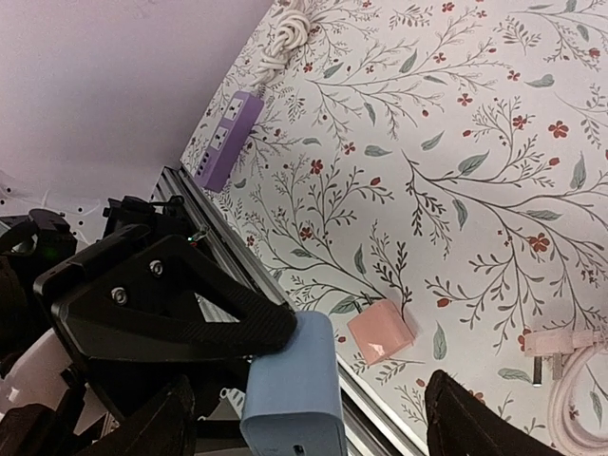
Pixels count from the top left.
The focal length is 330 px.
The estimate for the length of the purple power strip located at x=226, y=142 is 16.0cm.
Measured from the camera, the purple power strip located at x=226, y=142 is 45.6cm away.
From the lens, the light blue plug located at x=293, y=381 is about 7.9cm away.
